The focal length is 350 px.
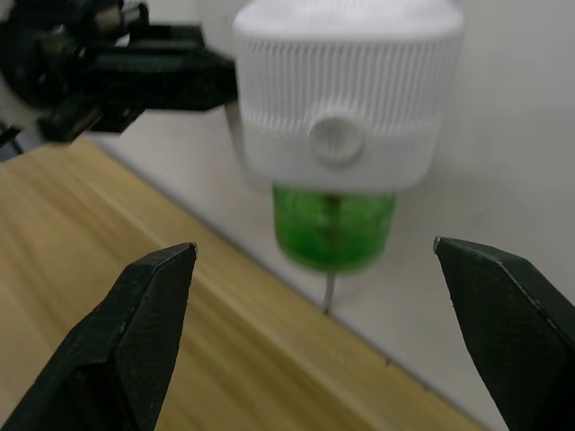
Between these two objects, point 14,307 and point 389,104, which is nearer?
point 389,104

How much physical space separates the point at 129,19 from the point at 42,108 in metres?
0.060

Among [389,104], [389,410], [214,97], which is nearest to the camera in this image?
[389,104]

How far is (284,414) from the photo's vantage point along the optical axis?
12.07 inches

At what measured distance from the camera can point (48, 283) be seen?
414 millimetres

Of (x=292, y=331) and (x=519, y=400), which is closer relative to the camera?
(x=519, y=400)

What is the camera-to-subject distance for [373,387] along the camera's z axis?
32.3 cm

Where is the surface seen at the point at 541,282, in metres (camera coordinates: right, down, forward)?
(0.051, 0.013, 0.070)

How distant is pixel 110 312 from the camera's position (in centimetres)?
6.5

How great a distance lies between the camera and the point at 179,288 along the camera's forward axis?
90 mm

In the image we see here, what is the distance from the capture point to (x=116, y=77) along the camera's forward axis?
5.29 inches

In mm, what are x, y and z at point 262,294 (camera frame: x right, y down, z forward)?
(-27, 85, 396)

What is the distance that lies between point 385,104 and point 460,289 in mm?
53

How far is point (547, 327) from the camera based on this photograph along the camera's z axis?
6.1 cm

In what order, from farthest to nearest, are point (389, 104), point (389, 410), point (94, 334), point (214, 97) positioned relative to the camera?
point (389, 410), point (214, 97), point (389, 104), point (94, 334)

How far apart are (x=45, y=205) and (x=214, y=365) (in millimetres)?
373

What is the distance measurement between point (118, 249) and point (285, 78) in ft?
1.373

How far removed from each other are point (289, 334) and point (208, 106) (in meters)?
0.280

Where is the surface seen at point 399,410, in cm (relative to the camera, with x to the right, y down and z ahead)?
(9.9, 16.8, 30.8)

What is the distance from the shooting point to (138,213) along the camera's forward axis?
0.493 metres

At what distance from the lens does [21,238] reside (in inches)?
18.35

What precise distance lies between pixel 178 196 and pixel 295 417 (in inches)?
12.92

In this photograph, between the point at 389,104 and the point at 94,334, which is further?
the point at 389,104
